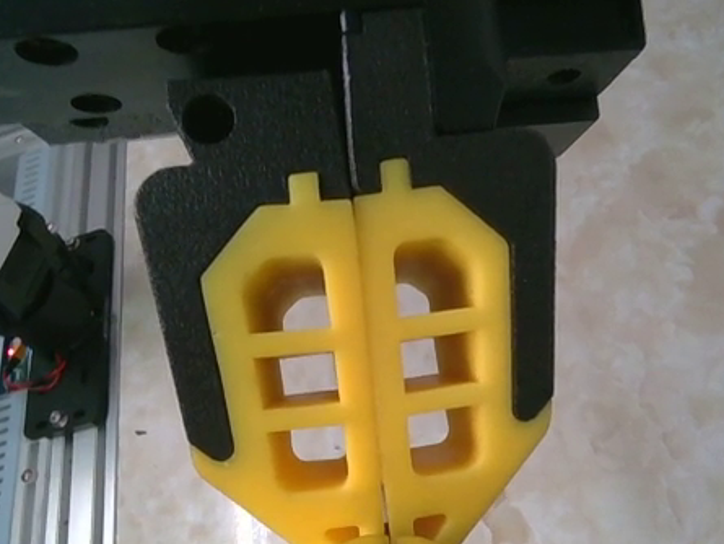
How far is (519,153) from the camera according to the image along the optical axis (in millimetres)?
81

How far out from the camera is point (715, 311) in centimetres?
43.1

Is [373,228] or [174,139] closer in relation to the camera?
[373,228]

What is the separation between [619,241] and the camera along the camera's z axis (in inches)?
18.87

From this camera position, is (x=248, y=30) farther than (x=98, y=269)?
No

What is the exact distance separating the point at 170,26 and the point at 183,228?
0.02 m

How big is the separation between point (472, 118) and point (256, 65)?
1.19 inches

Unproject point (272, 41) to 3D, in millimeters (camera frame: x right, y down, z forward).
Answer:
(-11, -29, 83)

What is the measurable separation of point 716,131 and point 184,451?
0.49 m

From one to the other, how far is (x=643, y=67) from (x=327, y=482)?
1.887ft

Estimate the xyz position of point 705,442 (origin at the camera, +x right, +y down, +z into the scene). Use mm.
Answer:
(218, 108, 388)

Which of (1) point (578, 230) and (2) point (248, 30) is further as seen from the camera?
(1) point (578, 230)

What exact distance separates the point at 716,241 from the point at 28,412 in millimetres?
559

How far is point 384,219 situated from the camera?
3.21 inches

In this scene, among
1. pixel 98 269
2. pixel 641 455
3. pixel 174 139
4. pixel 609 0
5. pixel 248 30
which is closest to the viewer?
pixel 248 30

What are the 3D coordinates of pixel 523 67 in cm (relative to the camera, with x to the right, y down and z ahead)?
(2.6, -3.3, 10.6)

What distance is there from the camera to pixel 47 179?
2.286 feet

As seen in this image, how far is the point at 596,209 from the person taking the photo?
50.0 cm

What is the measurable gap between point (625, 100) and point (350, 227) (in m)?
0.54

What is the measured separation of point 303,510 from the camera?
89 millimetres

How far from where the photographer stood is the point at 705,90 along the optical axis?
532 millimetres

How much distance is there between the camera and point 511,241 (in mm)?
83

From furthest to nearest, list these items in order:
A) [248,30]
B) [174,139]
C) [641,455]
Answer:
1. [174,139]
2. [641,455]
3. [248,30]
